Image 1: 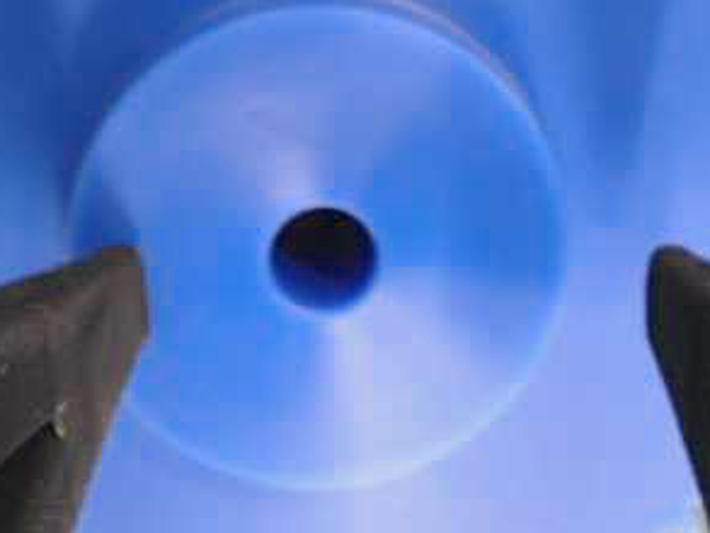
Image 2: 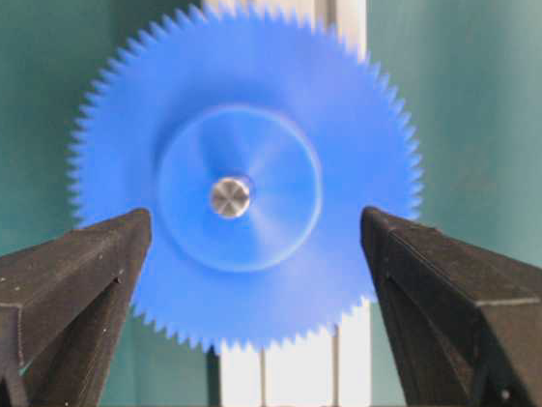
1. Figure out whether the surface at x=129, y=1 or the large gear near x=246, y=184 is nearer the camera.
large gear near x=246, y=184
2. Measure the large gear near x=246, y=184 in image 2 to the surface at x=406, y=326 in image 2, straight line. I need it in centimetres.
6.3
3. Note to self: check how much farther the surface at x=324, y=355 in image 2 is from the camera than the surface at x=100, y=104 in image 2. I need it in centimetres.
4.6
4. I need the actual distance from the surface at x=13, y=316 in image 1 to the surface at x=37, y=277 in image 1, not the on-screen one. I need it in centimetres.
1.4
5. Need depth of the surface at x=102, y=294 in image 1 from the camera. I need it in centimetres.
15.4
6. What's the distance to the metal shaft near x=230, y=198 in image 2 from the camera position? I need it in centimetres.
17.4
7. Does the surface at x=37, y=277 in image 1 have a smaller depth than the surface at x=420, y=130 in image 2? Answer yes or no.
Yes.
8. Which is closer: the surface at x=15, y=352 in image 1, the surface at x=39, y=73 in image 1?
surface at x=15, y=352 in image 1
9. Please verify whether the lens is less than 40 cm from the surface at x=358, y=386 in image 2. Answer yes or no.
Yes.
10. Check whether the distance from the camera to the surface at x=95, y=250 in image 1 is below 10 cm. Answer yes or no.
No.
